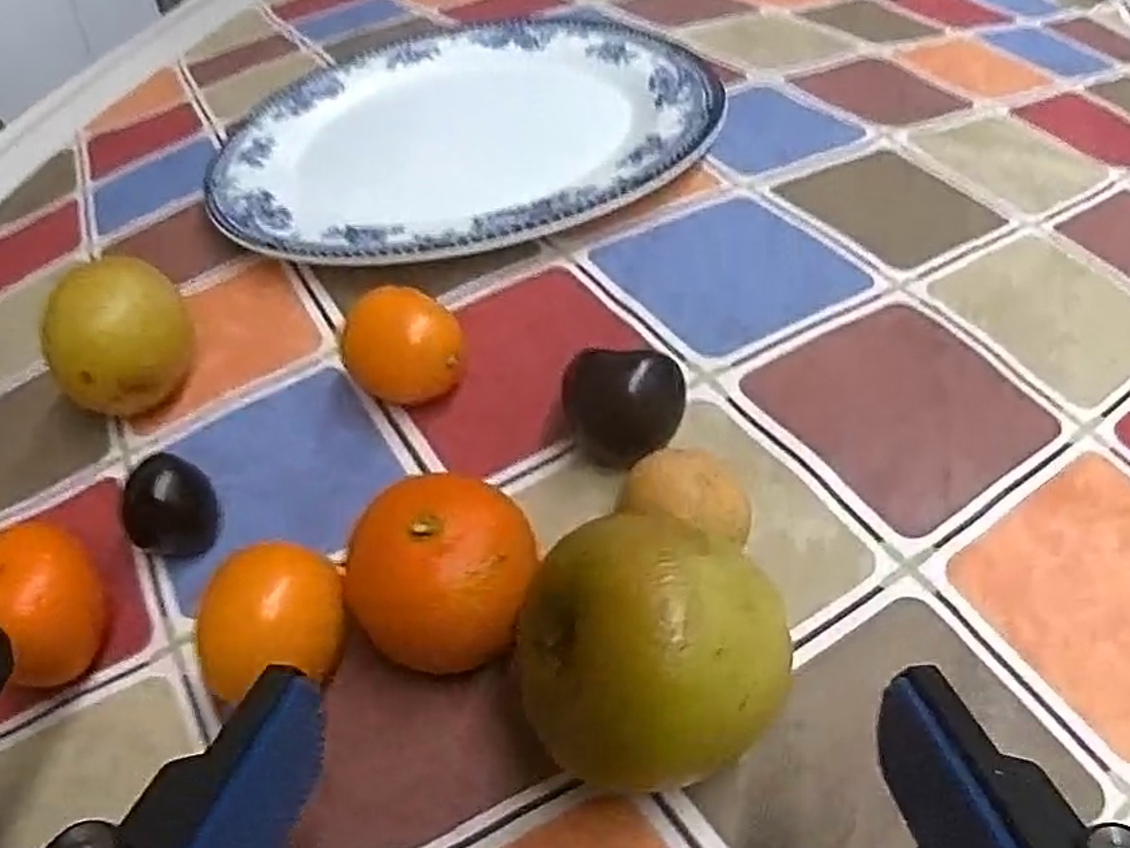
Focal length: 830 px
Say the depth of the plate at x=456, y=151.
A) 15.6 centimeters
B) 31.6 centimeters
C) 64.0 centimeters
B
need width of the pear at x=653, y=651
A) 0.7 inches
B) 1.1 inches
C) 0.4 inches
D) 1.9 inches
D
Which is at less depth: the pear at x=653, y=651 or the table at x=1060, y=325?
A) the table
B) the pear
B
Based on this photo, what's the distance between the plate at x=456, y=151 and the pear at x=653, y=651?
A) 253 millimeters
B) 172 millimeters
A
